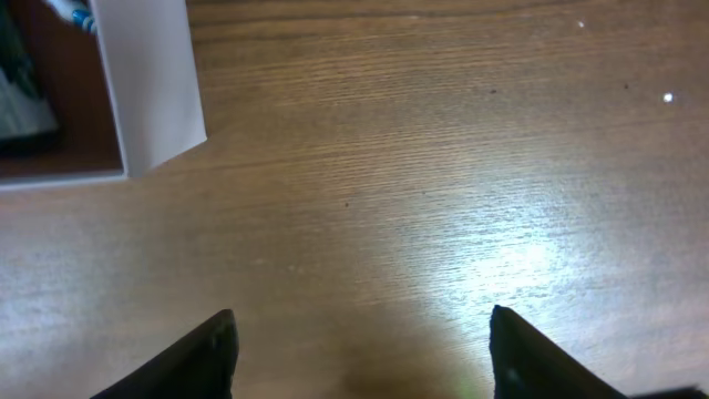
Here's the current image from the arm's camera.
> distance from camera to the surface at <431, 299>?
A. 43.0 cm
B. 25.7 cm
B
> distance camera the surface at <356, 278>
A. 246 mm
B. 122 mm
A
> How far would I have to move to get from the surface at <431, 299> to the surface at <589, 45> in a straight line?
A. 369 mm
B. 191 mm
B
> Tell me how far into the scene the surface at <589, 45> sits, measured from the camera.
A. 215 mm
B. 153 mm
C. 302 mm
A
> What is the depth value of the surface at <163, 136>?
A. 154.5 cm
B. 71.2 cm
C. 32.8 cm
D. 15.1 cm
D
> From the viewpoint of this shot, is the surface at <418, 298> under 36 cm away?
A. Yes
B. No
A
